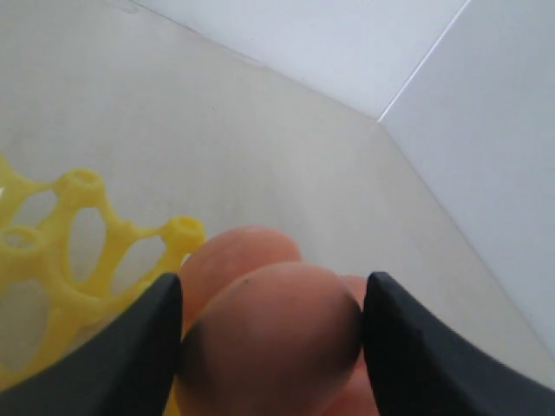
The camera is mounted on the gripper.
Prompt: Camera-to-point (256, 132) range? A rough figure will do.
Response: 43 cm

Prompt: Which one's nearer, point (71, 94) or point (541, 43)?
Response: point (71, 94)

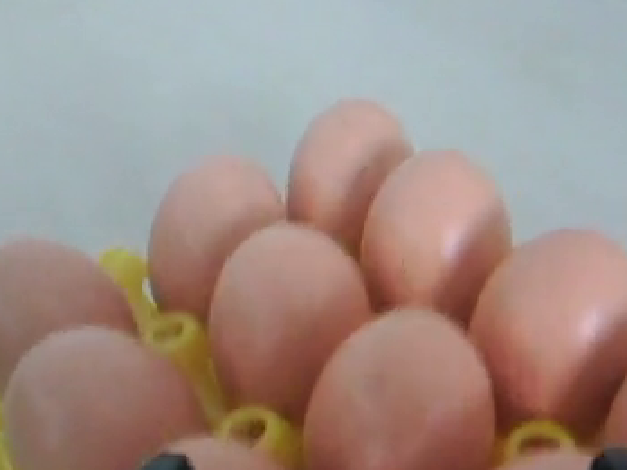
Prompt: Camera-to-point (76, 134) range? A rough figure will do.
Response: 46 cm

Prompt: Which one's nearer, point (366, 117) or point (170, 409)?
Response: point (170, 409)

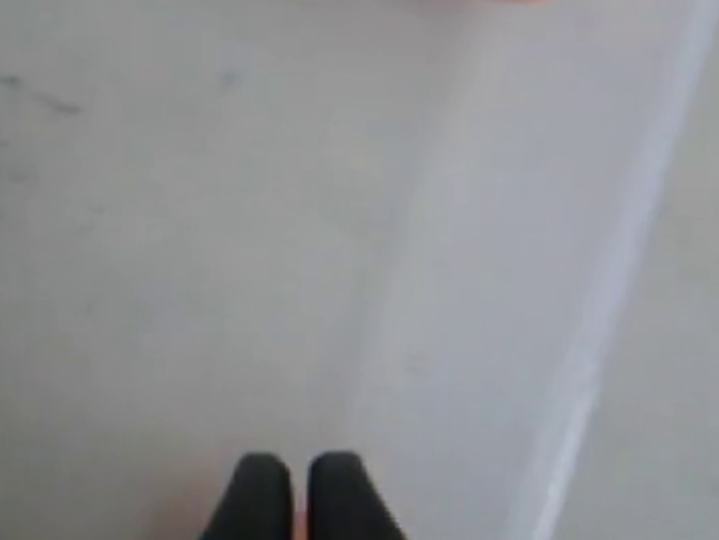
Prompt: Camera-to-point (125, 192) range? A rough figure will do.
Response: 22 cm

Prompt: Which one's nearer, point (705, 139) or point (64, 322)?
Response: point (64, 322)

